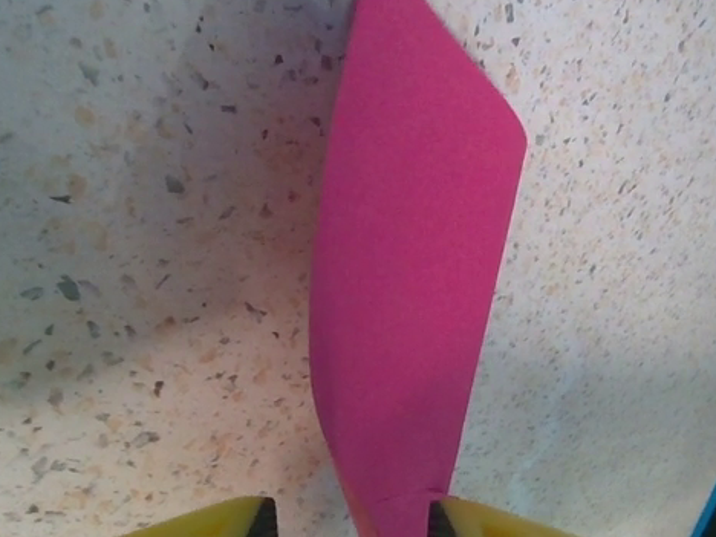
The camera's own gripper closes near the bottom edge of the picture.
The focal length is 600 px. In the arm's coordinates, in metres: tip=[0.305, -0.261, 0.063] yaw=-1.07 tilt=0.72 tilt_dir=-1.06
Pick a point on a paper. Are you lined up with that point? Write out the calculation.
Paper: pixel (413, 247)
Spot straight below the gripper: (193, 382)
Gap right in the picture ≈ 0.063 m
Gap up in the picture ≈ 0.017 m
Picture right, in the arm's axes = (cos(yaw), sin(yaw)) = (cos(-1.07), sin(-1.07)) = (0.480, -0.877)
Picture up, in the arm's axes = (-sin(yaw), cos(yaw)) = (0.877, 0.480)
Move = gap right · picture right + gap up · picture up = 0.063 · (0.480, -0.877) + 0.017 · (0.877, 0.480) = (0.045, -0.047) m
Target = tip + move = (0.305, -0.261) + (0.045, -0.047) = (0.350, -0.308) m
Distance to move = √(0.045² + (-0.047)²) = 0.065 m
Lined up (within 0.02 m)? 0.065 ≥ 0.02, so no
